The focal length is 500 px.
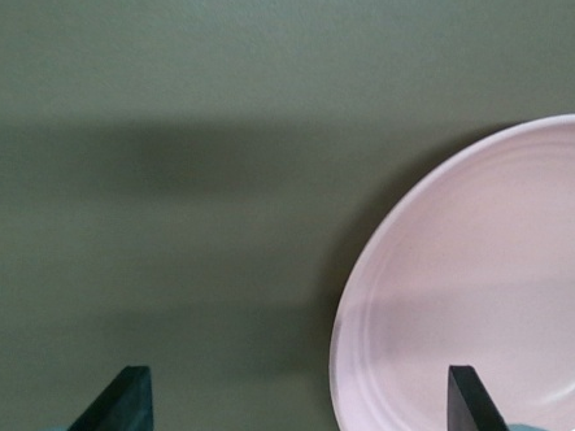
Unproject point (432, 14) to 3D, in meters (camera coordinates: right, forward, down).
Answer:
(0.057, 0.187, -0.078)

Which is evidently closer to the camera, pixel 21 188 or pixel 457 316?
pixel 21 188

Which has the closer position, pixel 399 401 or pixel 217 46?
pixel 217 46

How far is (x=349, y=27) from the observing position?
0.612 feet

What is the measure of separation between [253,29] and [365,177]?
0.238 ft

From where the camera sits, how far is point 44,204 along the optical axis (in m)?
0.20

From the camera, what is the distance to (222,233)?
0.679 feet

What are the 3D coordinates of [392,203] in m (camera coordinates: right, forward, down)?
(0.045, 0.210, -0.005)

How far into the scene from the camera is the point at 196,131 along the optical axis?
0.19m

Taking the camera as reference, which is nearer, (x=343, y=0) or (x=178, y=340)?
(x=343, y=0)

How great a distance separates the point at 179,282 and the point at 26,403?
3.23 inches

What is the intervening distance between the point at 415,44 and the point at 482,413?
13.5cm

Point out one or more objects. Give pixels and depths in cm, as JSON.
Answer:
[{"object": "pink plate", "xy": [549, 299], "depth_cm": 23.0}]

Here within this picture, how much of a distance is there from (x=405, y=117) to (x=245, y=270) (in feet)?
0.30

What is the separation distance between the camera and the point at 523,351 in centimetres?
23.7

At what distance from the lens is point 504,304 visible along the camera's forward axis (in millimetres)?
228

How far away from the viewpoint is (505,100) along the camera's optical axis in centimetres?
20.1

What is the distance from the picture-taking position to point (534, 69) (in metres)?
0.20
